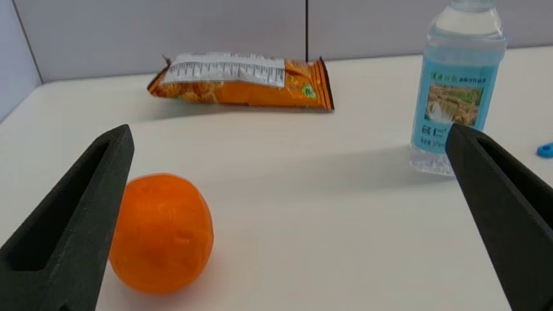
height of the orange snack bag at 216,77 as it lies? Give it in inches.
It's 2.2 inches tall.
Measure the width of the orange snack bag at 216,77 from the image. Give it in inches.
I'd put it at 2.4 inches.
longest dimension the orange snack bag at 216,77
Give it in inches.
My estimate is 8.4 inches.
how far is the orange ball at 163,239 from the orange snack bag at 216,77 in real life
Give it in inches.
That's roughly 10.8 inches.
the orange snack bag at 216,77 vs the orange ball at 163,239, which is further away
The orange snack bag is more distant.
